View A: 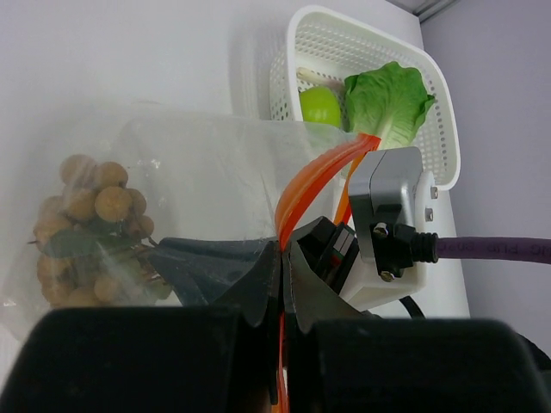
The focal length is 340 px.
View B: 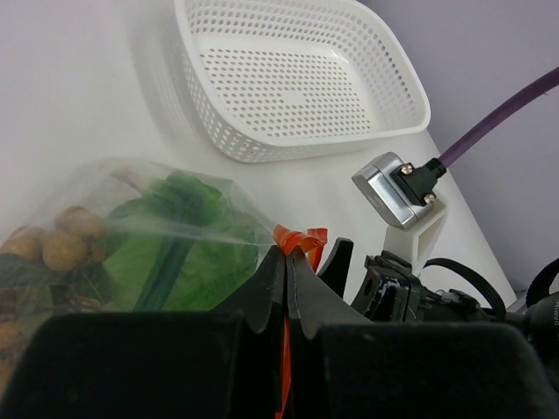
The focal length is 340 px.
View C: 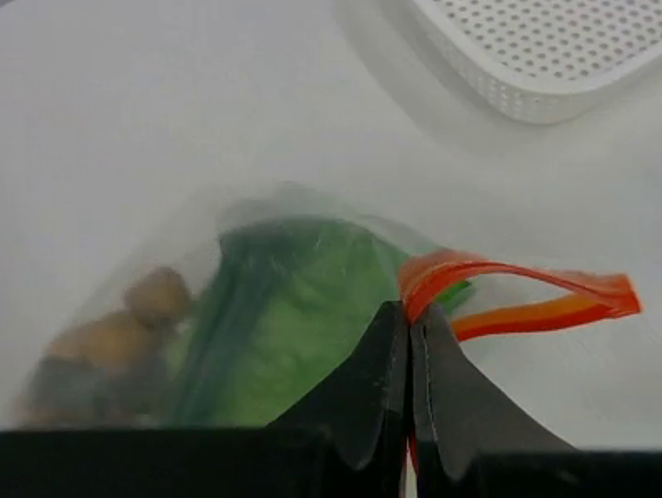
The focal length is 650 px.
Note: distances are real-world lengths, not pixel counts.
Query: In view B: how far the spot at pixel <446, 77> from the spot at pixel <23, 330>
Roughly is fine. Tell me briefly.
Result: Roughly 714 mm in a straight line.
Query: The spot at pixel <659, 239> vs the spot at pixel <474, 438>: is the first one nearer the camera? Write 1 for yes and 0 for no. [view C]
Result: 0
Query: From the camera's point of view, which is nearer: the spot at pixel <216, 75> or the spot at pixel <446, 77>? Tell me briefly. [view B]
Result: That's the spot at pixel <216, 75>.
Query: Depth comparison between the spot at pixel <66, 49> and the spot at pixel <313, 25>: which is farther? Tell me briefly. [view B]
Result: The spot at pixel <313, 25>.
